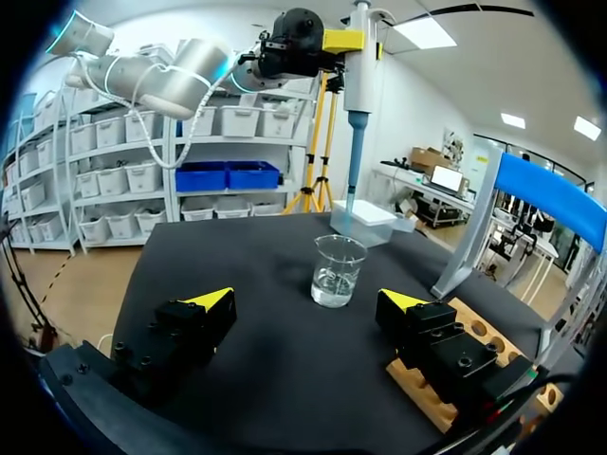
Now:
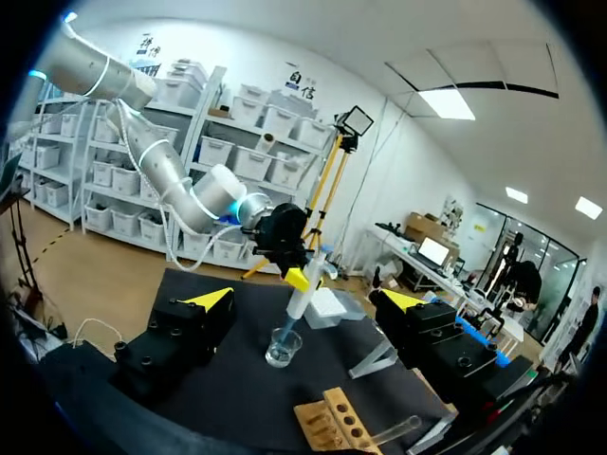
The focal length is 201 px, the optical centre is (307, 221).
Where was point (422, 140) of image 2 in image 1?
[407, 76]
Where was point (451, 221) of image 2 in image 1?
[454, 154]
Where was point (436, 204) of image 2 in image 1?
[436, 138]
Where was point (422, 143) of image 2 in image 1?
[408, 79]
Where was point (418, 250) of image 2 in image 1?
[431, 180]
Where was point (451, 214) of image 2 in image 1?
[452, 147]
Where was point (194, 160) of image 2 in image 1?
[178, 136]
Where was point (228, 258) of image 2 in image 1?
hidden
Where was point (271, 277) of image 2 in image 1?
hidden
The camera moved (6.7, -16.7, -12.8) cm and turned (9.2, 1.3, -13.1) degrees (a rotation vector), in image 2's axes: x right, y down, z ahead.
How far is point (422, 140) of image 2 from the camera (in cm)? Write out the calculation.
Match in image 1: (407, 76)
Lens distortion: too large to triangulate
Estimated depth ≈ 279.3 cm
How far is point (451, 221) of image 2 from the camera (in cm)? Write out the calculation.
Match in image 1: (454, 154)
Lens distortion: too large to triangulate
Estimated depth ≈ 386.8 cm
